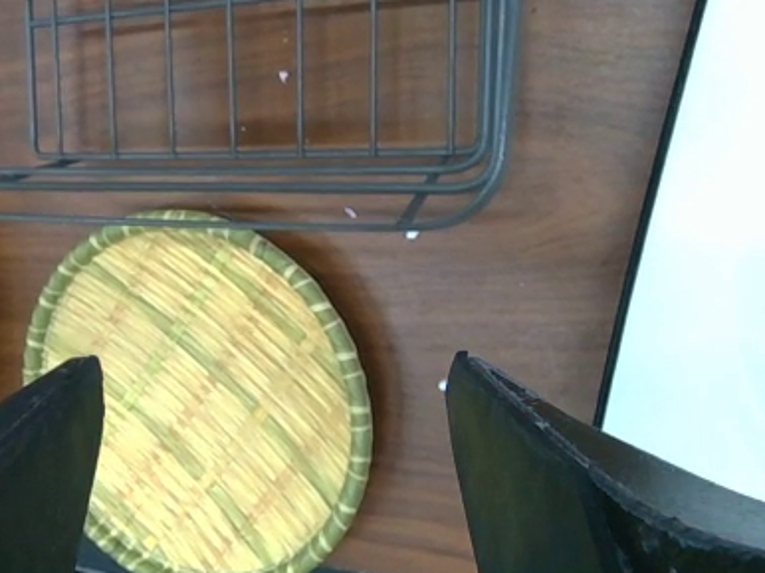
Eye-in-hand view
the rack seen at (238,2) L-R distance from jaws (cm; count right as positive) = -1.6
